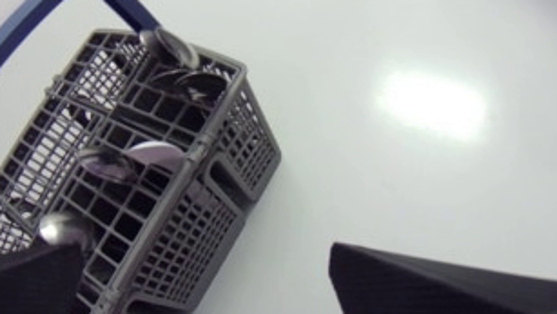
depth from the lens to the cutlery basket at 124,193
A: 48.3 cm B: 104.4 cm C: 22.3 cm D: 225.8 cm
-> C: 22.3 cm
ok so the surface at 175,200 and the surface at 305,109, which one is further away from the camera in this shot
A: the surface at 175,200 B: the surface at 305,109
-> B: the surface at 305,109
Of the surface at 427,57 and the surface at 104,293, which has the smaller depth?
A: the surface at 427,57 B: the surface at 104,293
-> B: the surface at 104,293
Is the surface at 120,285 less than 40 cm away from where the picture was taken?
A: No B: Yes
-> B: Yes
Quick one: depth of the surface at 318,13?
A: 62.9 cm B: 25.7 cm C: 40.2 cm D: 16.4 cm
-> C: 40.2 cm
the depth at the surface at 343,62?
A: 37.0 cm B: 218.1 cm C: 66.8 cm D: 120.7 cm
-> A: 37.0 cm
